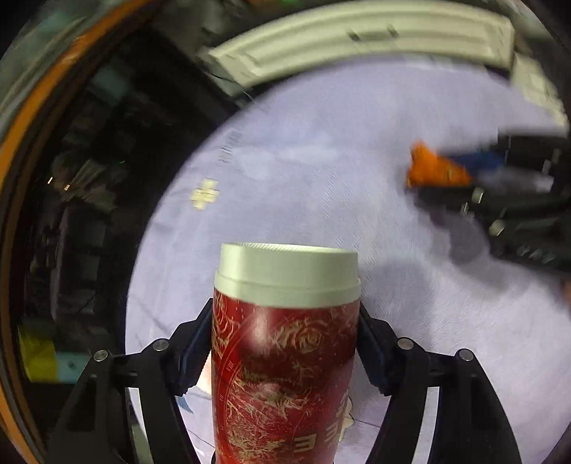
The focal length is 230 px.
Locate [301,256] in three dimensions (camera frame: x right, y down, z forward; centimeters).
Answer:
(0.5, 0.8, 7.4)

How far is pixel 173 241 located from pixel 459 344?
0.298 meters

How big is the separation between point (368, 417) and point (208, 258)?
0.667 ft

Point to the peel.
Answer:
(435,170)

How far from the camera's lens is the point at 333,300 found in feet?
0.250

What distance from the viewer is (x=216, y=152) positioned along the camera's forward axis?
0.845 ft

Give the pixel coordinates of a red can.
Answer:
(285, 366)

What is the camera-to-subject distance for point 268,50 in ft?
1.421

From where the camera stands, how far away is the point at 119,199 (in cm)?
113.1

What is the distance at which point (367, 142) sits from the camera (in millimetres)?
177

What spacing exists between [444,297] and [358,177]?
11.3 cm

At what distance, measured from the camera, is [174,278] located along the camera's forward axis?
9.09 inches

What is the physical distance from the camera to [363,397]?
0.399ft

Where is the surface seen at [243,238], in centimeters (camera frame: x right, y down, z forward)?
(-3.9, 0.6, 20.3)

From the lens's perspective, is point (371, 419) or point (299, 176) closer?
point (371, 419)

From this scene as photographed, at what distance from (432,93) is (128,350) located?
1.661 feet

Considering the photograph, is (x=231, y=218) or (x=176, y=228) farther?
(x=176, y=228)

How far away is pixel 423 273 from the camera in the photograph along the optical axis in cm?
13.2

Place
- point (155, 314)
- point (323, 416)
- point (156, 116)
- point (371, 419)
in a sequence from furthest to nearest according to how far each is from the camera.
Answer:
point (156, 116) → point (155, 314) → point (371, 419) → point (323, 416)
